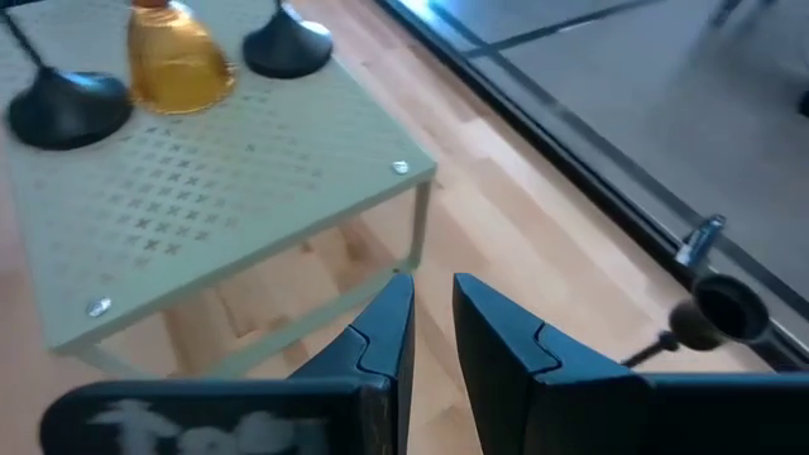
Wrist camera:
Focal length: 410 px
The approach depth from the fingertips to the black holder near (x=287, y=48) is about 22.6 centimetres.
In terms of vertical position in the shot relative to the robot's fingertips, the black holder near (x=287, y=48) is further up.
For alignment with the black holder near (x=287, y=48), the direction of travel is left.
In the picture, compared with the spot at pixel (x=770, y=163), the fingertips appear lower.
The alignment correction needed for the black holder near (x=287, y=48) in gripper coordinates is 9.4 centimetres to the left and 7.2 centimetres up.
